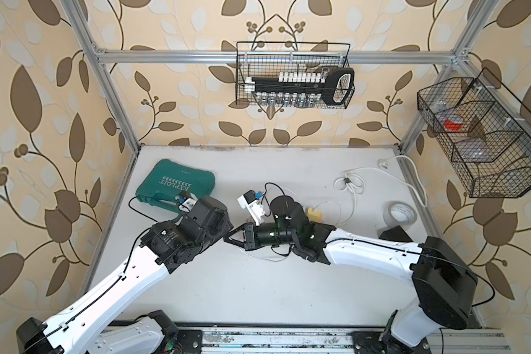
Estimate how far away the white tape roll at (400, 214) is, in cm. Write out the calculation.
True size ≈ 11.4 cm
Edges: (383, 212), (417, 216)
Size in pixels = √((417 − 383)² + (216 − 212)²) = 34 px
Focal length ≈ 280 px
Depth = focal length × true size ÷ size in pixels = 280 × 11.4 ÷ 34 = 93.9 cm
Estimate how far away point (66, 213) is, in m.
0.822
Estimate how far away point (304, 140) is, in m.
1.232
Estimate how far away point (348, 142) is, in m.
1.250
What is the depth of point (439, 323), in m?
0.479
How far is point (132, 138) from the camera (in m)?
1.210
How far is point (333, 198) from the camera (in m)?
1.079
